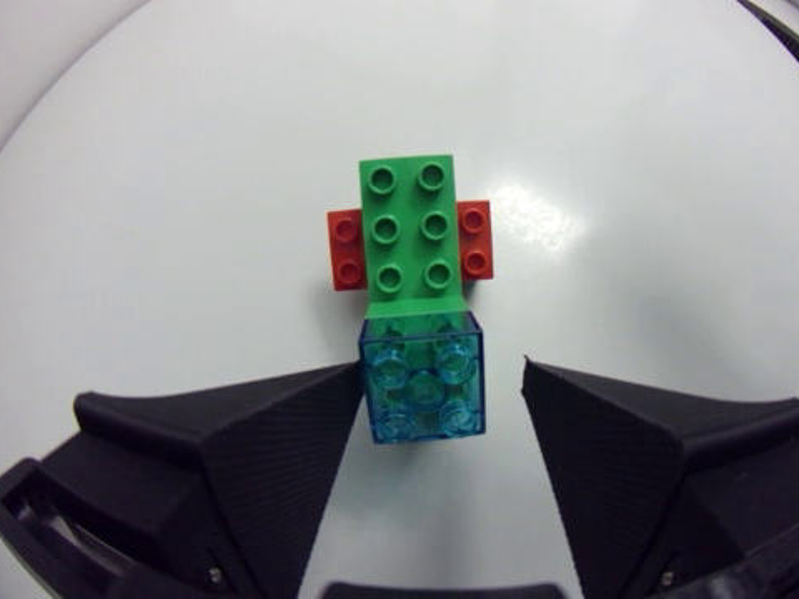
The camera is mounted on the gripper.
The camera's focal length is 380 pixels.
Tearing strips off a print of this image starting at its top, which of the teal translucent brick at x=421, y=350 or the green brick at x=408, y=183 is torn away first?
the green brick
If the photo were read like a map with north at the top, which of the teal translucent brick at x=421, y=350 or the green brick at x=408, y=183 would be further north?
the green brick
